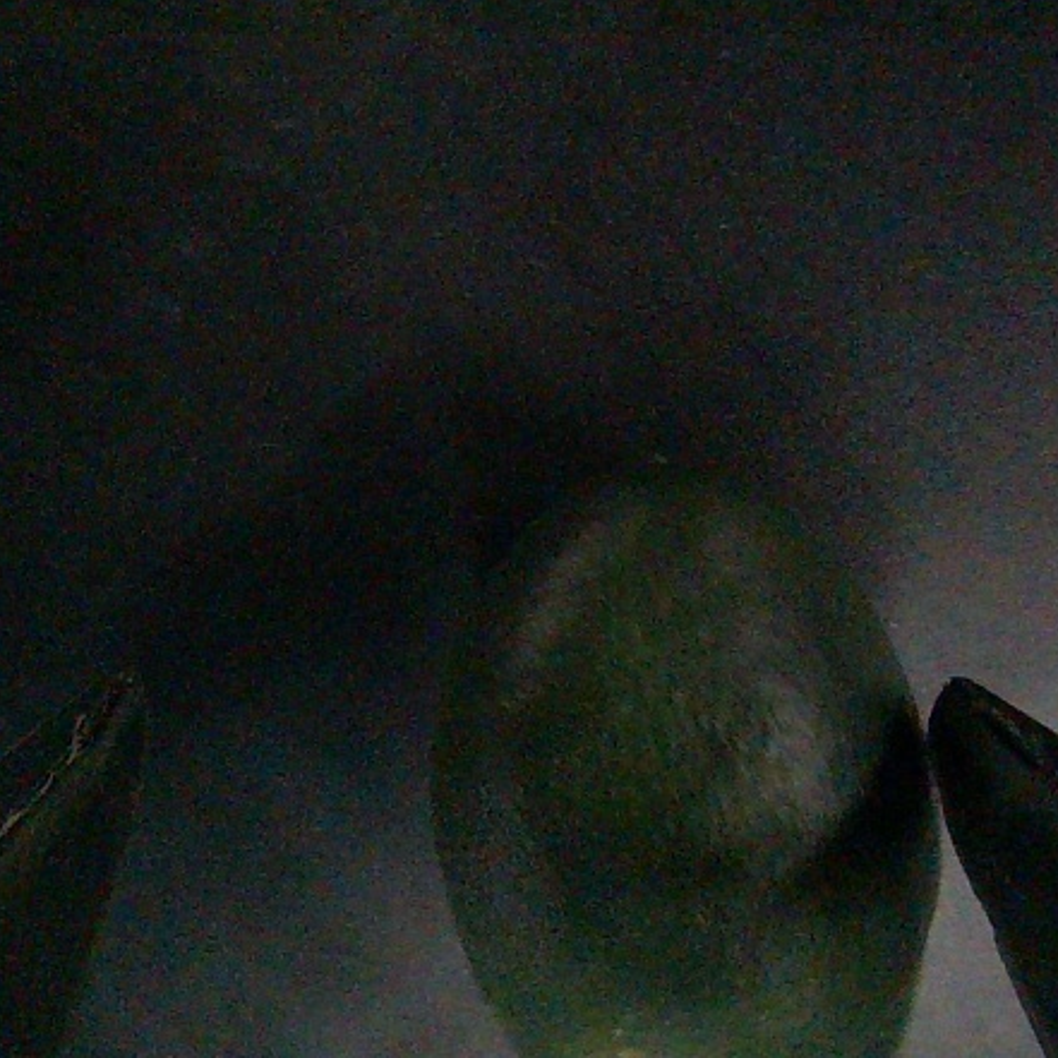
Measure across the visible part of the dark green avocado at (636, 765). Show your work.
True size ≈ 5.1 cm
Endpoints: (433, 765), (924, 765)
Size in the image = 924 − 433 = 491 px
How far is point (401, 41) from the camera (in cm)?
16.1
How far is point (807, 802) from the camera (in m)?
0.09
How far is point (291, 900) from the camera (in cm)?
16.5
